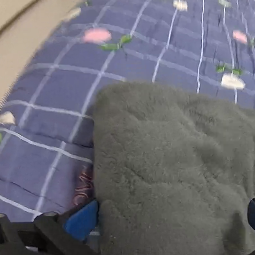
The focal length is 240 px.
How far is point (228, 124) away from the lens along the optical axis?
0.546ft

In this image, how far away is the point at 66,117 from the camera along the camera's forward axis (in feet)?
0.857

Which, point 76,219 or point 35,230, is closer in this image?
point 35,230

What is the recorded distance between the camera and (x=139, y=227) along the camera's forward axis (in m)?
0.127

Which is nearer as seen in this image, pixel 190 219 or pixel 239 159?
pixel 190 219

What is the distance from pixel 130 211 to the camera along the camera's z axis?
0.436ft

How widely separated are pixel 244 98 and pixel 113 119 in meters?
0.277

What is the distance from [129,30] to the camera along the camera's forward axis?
0.394 m

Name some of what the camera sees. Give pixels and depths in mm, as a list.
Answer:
- pants (198, 158): 151 mm
- bed (204, 26): 482 mm

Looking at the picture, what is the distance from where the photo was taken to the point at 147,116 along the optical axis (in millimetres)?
168

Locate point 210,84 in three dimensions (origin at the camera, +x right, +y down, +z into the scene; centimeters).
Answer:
(12.8, -7.0, 35.7)

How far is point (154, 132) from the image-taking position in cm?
15.9

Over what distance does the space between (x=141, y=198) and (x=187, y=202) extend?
0.093ft

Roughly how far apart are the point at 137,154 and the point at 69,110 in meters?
0.142

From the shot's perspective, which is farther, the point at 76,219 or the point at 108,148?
the point at 108,148

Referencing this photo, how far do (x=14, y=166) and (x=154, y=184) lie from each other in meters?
0.151

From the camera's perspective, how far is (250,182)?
0.153 m

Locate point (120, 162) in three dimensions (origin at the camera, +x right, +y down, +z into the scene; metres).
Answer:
(-0.005, 0.022, 0.150)
